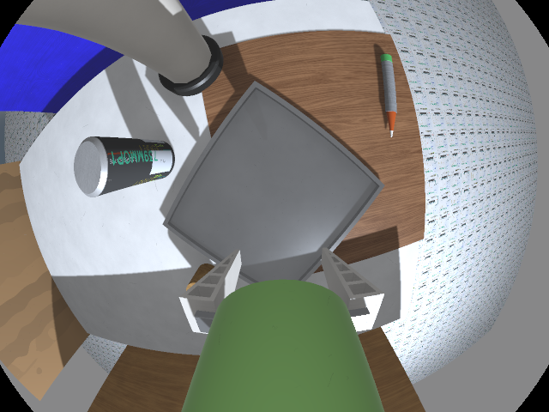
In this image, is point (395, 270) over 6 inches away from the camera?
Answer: Yes.
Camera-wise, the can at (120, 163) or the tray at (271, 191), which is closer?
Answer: The can.
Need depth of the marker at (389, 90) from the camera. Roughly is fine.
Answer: Roughly 8 inches.
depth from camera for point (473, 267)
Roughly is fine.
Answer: Roughly 53 inches.
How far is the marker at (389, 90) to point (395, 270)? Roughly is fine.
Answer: Roughly 11 inches.
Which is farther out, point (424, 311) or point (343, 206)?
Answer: Point (424, 311).
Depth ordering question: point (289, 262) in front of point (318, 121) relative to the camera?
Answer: No.
